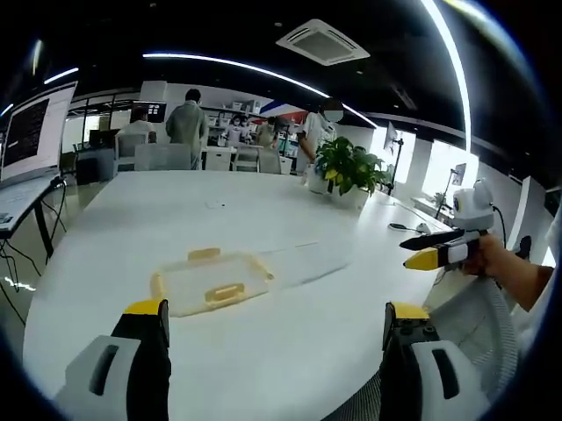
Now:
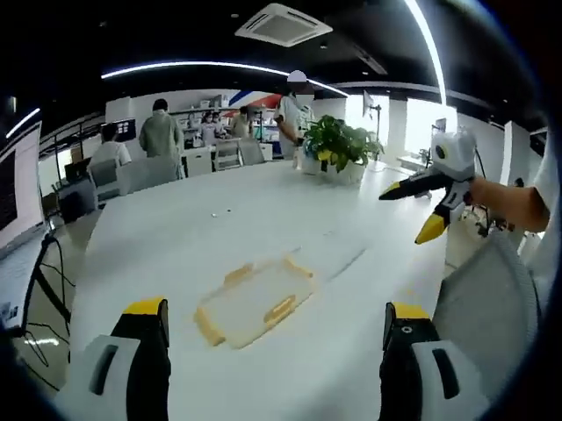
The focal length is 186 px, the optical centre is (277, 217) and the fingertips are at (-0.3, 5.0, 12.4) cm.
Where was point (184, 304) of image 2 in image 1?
[148, 266]
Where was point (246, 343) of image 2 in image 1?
[185, 314]
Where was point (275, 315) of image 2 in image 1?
[217, 297]
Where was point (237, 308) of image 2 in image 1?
[190, 283]
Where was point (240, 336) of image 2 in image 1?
[180, 306]
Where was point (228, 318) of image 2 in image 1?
[178, 288]
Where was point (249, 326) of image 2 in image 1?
[193, 301]
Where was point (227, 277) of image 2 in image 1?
[191, 254]
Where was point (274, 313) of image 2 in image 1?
[216, 295]
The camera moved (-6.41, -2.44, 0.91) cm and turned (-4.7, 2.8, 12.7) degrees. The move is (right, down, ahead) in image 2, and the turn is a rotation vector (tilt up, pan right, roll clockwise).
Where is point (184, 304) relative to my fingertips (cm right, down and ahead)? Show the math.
Same point in image 1: (148, 266)
Lens distortion: too large to triangulate
Estimated depth ≈ 24.9 cm
Right of the camera ≈ -15.0 cm
Down from the camera ≈ 14.1 cm
From the fingertips = (right, down, depth) - fingertips = (-15.0, 14.1, 24.9) - (-0.3, 5.0, 12.4) = (-14.7, 9.1, 12.5) cm
Would the fingertips close on that exact spot? no
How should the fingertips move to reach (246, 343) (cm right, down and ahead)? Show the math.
Same point in image 1: (185, 314)
Lens distortion: too large to triangulate
Estimated depth ≈ 20.1 cm
Right of the camera ≈ -4.1 cm
Down from the camera ≈ 16.6 cm
From the fingertips = (right, down, depth) - fingertips = (-4.1, 16.6, 20.1) - (-0.3, 5.0, 12.4) = (-3.8, 11.6, 7.7) cm
Would the fingertips close on that exact spot? no
